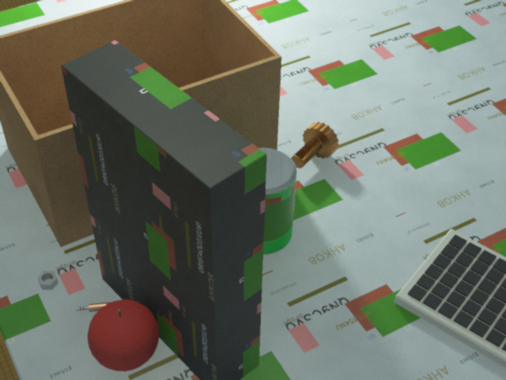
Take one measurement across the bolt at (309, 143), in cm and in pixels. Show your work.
Real span ~ 4.1 cm
Opposite edges: (302, 135), (323, 158)
Apparent span = sqrt((323 - 302)**2 + (158 - 135)**2) = 31 px
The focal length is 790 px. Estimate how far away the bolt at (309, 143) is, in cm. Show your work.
Depth = focal length * real span / apparent span = 790 * 4.1 / 31 = 104.5 cm
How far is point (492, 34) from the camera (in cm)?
126.5
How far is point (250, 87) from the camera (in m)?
0.934
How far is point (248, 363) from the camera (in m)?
0.812
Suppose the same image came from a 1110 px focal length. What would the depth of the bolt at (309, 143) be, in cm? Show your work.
Depth = focal length * real span / apparent span = 1110 * 4.1 / 31 = 146.8 cm
